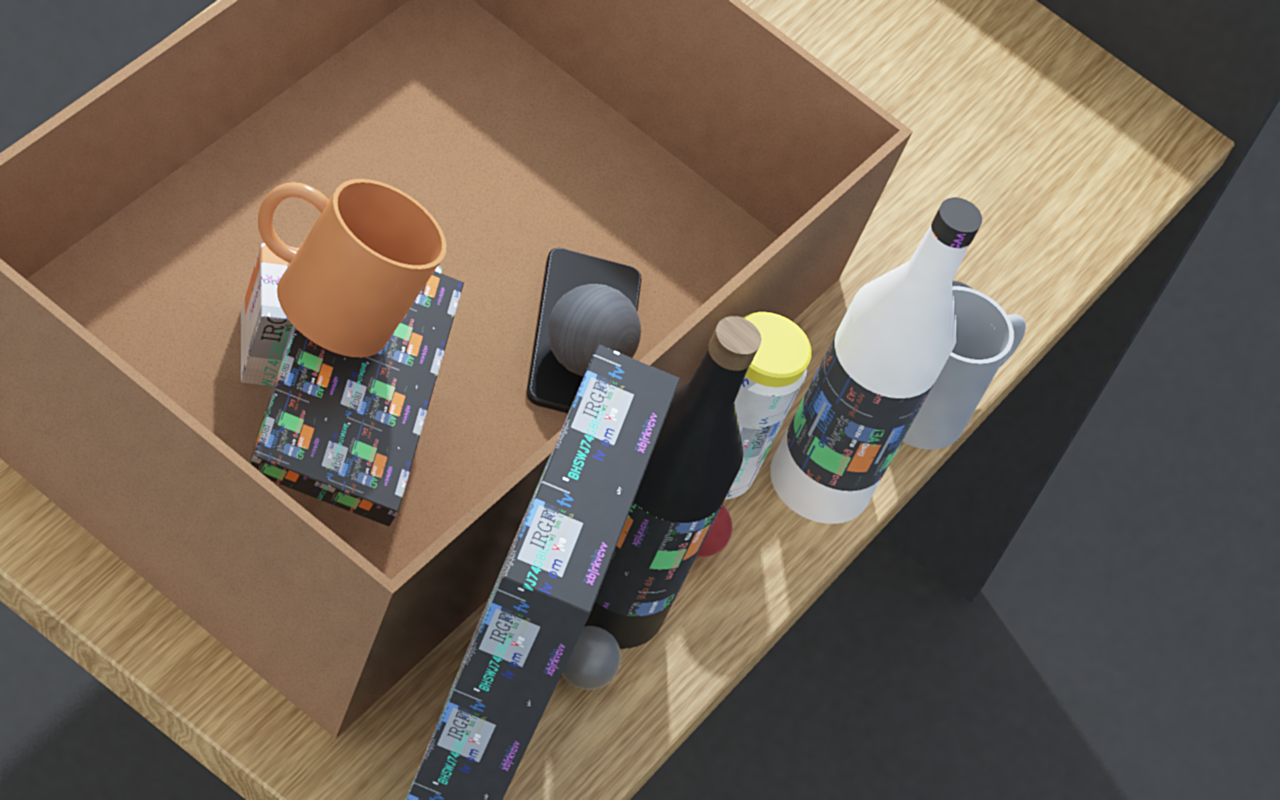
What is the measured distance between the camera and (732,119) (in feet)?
8.962

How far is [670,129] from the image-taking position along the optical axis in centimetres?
277.8

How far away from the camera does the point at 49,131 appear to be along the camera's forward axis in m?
2.414

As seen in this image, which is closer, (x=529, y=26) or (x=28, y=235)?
(x=28, y=235)

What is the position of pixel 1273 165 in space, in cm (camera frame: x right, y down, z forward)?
(68.5, -25.4, 396.1)

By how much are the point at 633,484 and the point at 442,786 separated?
24.5 cm

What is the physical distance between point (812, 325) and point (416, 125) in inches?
13.05

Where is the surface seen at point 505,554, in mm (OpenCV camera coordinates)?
(-90, 103, 2448)

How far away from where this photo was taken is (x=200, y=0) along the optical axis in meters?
3.674

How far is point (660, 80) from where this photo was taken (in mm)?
2756

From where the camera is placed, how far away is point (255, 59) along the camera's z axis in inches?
103.63

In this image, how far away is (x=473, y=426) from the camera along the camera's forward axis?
8.456 ft

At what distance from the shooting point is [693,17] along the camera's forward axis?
2.698 meters

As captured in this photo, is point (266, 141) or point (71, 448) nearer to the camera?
point (71, 448)

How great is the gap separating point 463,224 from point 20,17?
1.052m

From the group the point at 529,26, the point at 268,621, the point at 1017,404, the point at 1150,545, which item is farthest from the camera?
the point at 1150,545

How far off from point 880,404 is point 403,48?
1.693 feet
